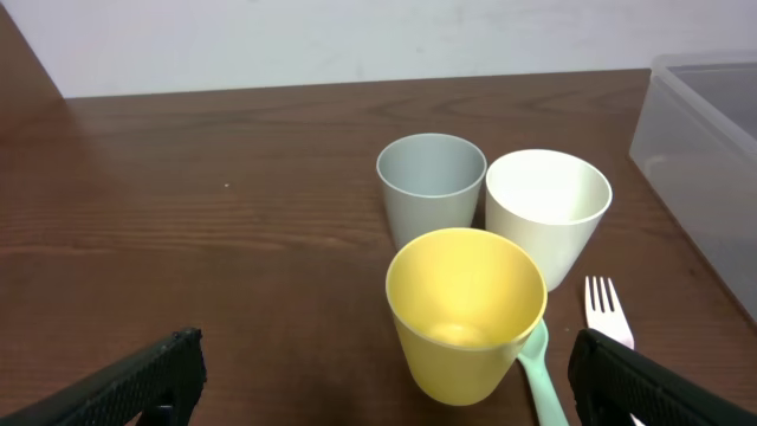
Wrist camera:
Counting everything to the gripper's left as seen by the camera, is the yellow cup one of the things counted?
no
If this photo were flipped left to right, which half would the container @ <694, 137> appear in, right or left?
left
